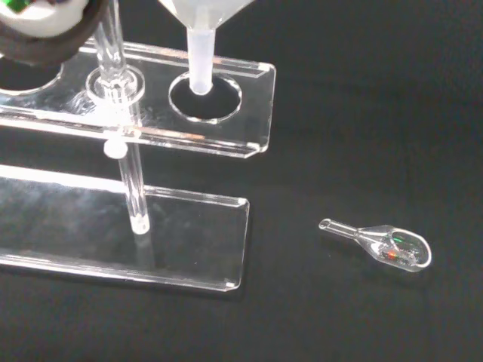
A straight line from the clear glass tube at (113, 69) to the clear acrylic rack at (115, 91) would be 1.3 centimeters long.
